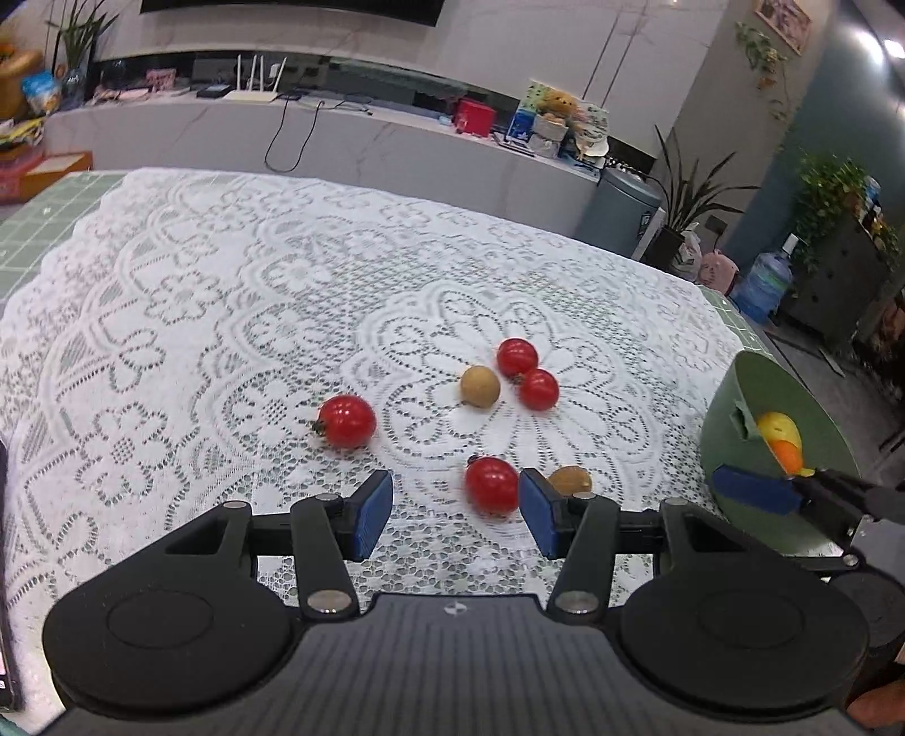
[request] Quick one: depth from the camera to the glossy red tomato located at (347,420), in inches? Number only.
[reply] 8
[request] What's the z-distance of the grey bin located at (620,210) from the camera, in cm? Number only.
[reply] 138
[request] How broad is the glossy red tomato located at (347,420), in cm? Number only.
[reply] 3
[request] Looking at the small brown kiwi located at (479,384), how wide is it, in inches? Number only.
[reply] 1
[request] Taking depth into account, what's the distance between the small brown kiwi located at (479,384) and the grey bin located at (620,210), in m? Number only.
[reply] 1.40
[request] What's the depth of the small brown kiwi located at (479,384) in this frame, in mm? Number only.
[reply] 270
